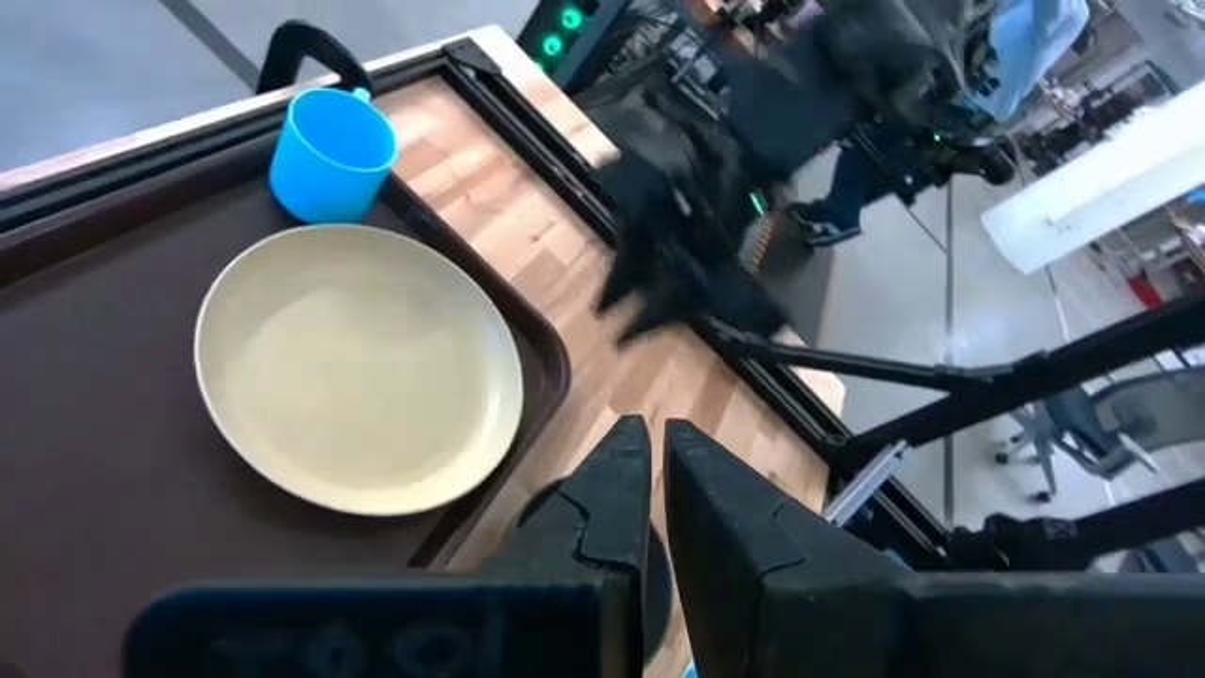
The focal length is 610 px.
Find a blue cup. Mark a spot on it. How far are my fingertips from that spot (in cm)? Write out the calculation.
Where the fingertips would meet: pixel (663, 450), depth ~ 11.0 cm
Blue cup: pixel (328, 130), depth ~ 53.1 cm
Forward = object depth - fingertip depth = 53.1 - 11.0 = 42.1 cm
Right of the fingertips ~ -25.4 cm
Down from the fingertips ~ -20.6 cm
Total distance = sqrt(forward**2 + right**2 + down**2) = sqrt(42.1**2 + (-25.4)**2 + (-20.6)**2) = 53.3 cm
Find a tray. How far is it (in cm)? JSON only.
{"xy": [140, 515], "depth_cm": 37.0}
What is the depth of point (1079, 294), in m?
5.04
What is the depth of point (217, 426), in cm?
41.8
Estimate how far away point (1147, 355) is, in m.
0.58
